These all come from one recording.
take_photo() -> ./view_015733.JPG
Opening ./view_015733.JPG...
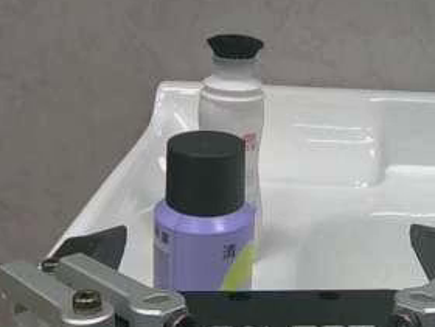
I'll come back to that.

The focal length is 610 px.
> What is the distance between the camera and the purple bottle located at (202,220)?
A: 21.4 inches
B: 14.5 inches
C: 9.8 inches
C: 9.8 inches
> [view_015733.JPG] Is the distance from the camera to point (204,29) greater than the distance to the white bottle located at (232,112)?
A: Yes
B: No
A: Yes
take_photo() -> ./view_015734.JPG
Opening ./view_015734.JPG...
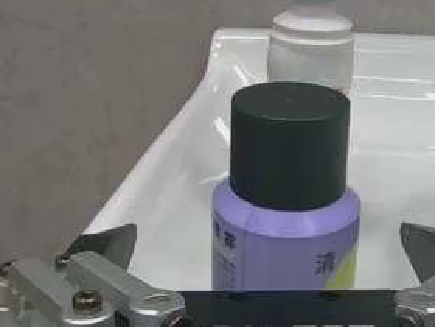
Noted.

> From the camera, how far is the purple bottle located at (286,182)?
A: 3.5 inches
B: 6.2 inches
B: 6.2 inches
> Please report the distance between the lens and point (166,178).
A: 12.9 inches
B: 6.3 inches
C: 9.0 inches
A: 12.9 inches
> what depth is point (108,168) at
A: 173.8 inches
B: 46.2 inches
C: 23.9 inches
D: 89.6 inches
C: 23.9 inches
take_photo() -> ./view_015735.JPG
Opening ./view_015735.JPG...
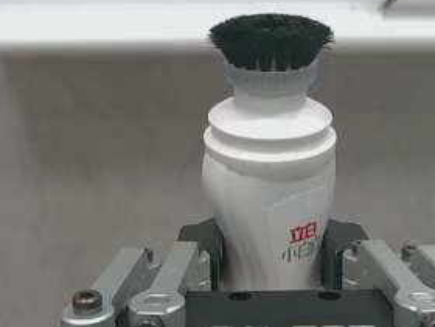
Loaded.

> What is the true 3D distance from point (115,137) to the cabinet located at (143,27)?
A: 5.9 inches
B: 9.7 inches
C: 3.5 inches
A: 5.9 inches
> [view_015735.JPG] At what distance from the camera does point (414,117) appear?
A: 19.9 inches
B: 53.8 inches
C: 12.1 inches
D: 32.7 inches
A: 19.9 inches
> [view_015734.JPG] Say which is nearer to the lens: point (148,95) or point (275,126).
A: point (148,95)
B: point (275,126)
B: point (275,126)
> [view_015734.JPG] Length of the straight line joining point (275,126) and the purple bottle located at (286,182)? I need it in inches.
0.6 inches
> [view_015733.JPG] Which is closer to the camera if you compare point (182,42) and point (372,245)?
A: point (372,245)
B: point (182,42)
A: point (372,245)
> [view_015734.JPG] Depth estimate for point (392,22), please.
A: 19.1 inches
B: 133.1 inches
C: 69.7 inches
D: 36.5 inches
A: 19.1 inches
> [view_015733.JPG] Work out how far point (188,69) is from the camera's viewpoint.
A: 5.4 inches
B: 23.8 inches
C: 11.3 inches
B: 23.8 inches
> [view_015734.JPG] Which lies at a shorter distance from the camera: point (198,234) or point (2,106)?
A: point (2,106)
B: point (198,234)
B: point (198,234)
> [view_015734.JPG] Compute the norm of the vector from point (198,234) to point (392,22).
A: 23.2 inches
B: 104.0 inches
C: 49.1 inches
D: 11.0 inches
D: 11.0 inches
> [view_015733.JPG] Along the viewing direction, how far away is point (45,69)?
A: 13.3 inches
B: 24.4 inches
B: 24.4 inches
